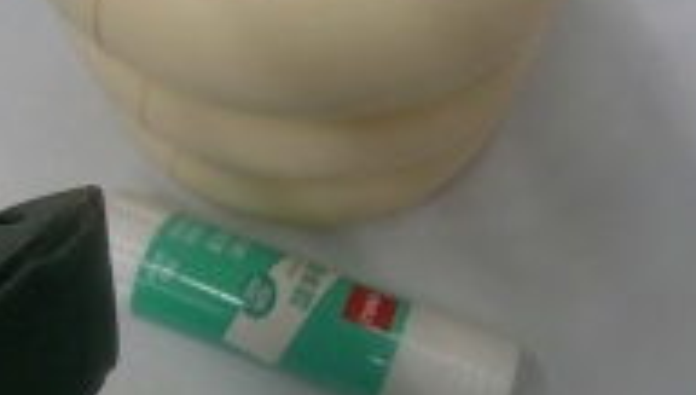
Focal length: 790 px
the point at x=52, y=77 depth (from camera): 21 cm
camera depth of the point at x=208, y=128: 14 cm
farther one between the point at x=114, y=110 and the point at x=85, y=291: the point at x=114, y=110
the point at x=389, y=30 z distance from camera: 11 cm
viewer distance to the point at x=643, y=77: 21 cm
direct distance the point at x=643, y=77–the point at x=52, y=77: 16 cm
